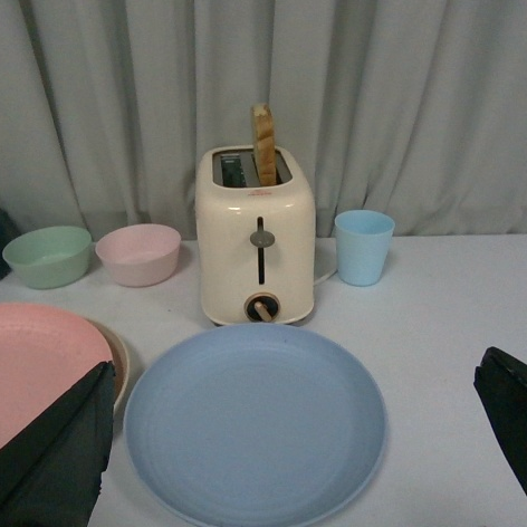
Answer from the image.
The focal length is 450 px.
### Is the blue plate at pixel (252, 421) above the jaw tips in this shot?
no

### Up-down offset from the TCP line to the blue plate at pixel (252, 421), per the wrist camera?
25.5 cm down

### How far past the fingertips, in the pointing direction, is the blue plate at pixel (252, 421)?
20.1 cm

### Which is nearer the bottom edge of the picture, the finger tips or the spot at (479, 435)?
the spot at (479, 435)

